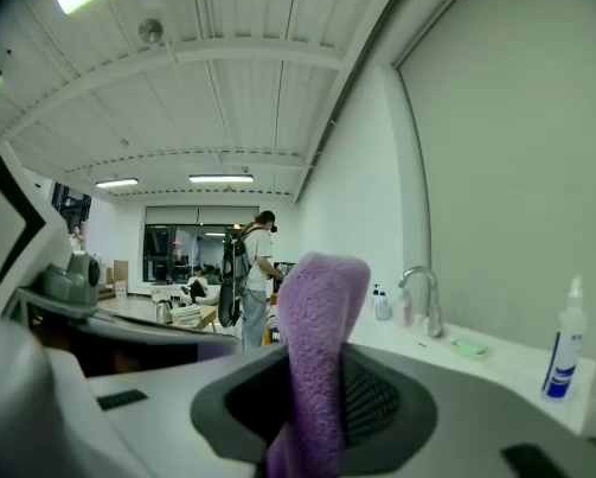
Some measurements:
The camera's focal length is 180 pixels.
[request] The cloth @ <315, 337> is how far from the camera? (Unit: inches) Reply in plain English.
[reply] The range from the camera to the cloth @ <315, 337> is 3.3in.
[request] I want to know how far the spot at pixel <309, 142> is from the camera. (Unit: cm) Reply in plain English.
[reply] The spot at pixel <309, 142> is at a depth of 261.7cm.
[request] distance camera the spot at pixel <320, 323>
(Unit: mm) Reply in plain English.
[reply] Relative to the camera, the spot at pixel <320, 323> sits at a depth of 89mm.
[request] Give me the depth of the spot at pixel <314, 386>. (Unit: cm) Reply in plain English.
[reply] Measured from the camera, the spot at pixel <314, 386> is 7.3cm away.
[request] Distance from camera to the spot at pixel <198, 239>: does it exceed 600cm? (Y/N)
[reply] N
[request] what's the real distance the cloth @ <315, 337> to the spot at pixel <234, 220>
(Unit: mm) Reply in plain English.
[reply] Taking depth into account, the cloth @ <315, 337> and the spot at pixel <234, 220> are 4549mm apart.
